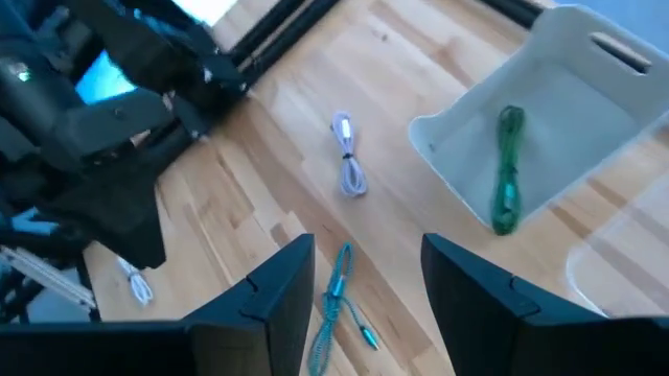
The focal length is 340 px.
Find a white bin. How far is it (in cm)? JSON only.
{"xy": [593, 102], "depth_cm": 34.5}
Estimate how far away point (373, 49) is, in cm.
47.7
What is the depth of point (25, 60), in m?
0.192
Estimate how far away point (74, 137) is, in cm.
15.4
